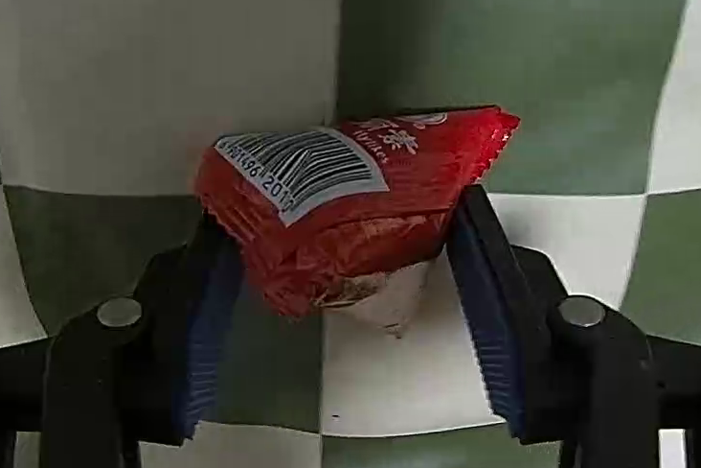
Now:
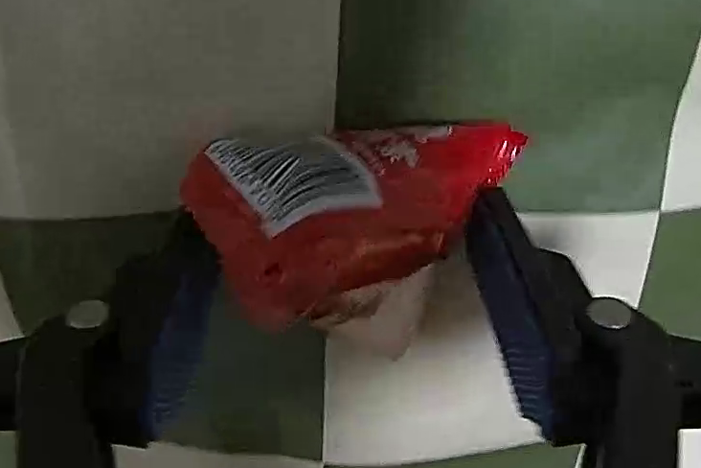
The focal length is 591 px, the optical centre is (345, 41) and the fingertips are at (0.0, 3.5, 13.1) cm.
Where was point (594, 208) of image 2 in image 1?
[583, 190]
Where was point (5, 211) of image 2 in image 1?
[24, 183]
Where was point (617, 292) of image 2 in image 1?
[590, 288]
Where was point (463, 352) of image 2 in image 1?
[451, 339]
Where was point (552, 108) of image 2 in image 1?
[542, 95]
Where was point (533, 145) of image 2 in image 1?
[527, 128]
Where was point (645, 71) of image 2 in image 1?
[629, 59]
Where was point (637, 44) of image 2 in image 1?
[620, 34]
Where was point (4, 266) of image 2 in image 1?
[20, 238]
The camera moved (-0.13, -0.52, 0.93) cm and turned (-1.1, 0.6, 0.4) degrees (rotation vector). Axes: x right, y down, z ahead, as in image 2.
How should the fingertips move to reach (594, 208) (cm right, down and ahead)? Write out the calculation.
Same point in image 1: (583, 190)
Lens distortion: too large to triangulate
Depth ≈ 12.1 cm
Right of the camera ≈ 5.6 cm
Down from the camera ≈ 3.8 cm
From the fingertips = (right, down, depth) − fingertips = (5.6, 3.8, 12.1) − (0.0, 3.5, 13.1) = (5.6, 0.3, -1.0) cm
Is that point where the fingertips would close? no
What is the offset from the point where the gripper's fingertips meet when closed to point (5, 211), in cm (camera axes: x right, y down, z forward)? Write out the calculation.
Same point in image 1: (24, 183)
Lens distortion: too large to triangulate
Depth ≈ 11.3 cm
Right of the camera ≈ -7.6 cm
Down from the camera ≈ 3.8 cm
From the fingertips = (right, down, depth) − fingertips = (-7.6, 3.8, 11.3) − (0.0, 3.5, 13.1) = (-7.6, 0.3, -1.8) cm
Is that point where the fingertips would close? no
